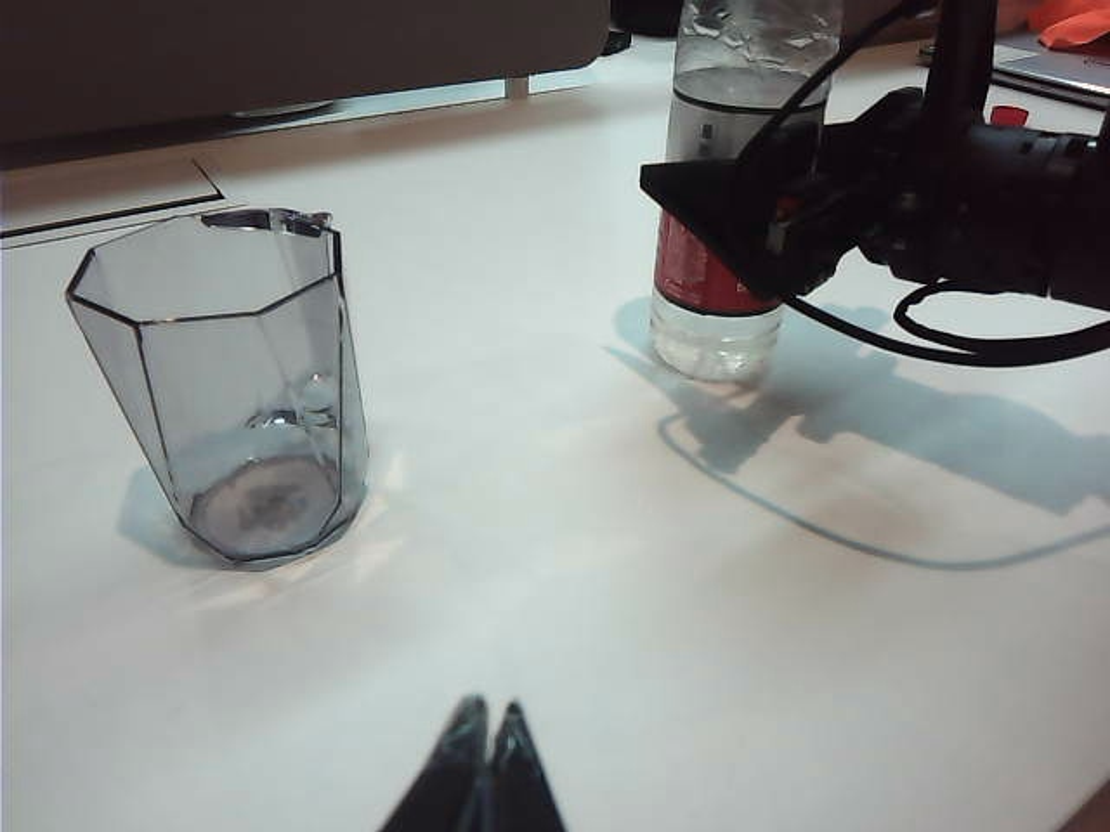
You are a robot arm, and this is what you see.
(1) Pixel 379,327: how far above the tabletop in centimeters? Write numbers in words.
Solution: Zero centimetres.
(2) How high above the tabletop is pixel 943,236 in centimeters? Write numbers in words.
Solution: Ten centimetres.
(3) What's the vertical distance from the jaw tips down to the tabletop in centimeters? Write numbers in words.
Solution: Thirteen centimetres.
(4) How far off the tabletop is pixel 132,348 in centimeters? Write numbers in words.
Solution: Nine centimetres.
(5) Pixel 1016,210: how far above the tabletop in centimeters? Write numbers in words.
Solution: Eleven centimetres.
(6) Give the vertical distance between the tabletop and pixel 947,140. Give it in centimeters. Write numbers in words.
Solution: Thirteen centimetres.
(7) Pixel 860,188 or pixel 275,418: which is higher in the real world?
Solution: Pixel 860,188.
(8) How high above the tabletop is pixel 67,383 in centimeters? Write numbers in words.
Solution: Zero centimetres.
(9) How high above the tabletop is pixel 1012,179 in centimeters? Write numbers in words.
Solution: Twelve centimetres.
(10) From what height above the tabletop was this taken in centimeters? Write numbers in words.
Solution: Twenty-one centimetres.
